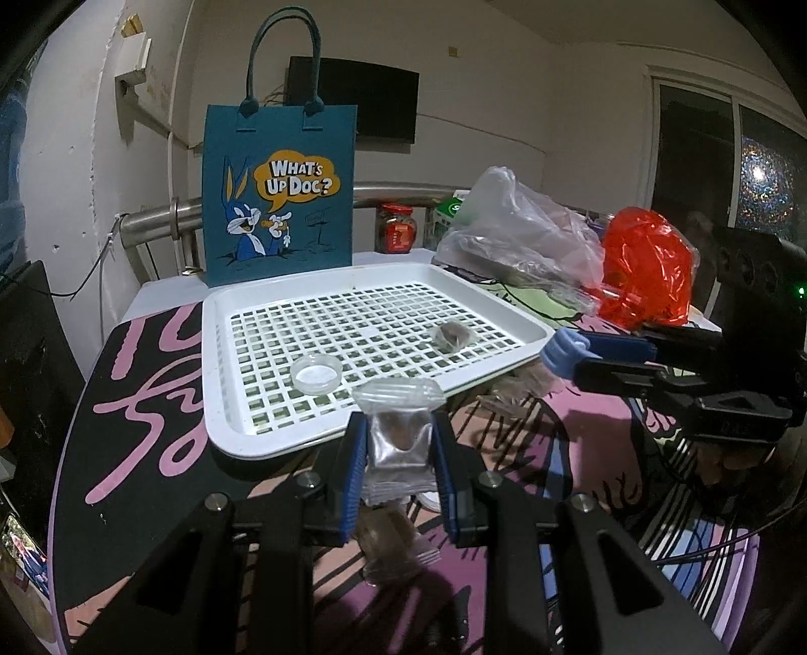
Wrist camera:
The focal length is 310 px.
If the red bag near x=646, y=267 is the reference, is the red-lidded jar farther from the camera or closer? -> farther
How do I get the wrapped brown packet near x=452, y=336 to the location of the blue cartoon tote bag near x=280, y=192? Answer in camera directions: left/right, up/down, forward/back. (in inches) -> left 9.5 / up 9.4 / forward 6.1
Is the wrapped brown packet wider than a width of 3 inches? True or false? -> False.
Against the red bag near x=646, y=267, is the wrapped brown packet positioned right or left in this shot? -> left
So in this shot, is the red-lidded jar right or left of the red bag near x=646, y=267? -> left
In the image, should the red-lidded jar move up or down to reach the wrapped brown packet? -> down
